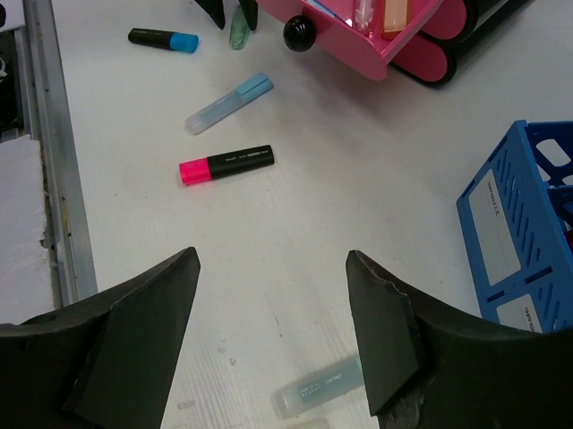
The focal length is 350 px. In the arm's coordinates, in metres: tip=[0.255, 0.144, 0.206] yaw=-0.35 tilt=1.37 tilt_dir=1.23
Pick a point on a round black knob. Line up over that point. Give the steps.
Round black knob: pixel (299, 33)
Spot straight below the gripper: (289, 334)
Gap right in the image ≈ 0.014 m
Gap up in the image ≈ 0.236 m
Image right, in the arm's axes = (cos(yaw), sin(yaw)) = (cos(-0.35), sin(-0.35)) = (0.939, -0.343)
Image up, in the arm's axes = (-sin(yaw), cos(yaw)) = (0.343, 0.939)
Move = gap right · image right + gap up · image up = 0.014 · (0.939, -0.343) + 0.236 · (0.343, 0.939) = (0.094, 0.217) m
New position = tip + move = (0.255, 0.144) + (0.094, 0.217) = (0.349, 0.361) m
Distance to move = √(0.094² + 0.217²) = 0.236 m
Already lined up (within 0.02 m)? 0.236 ≥ 0.02, so no
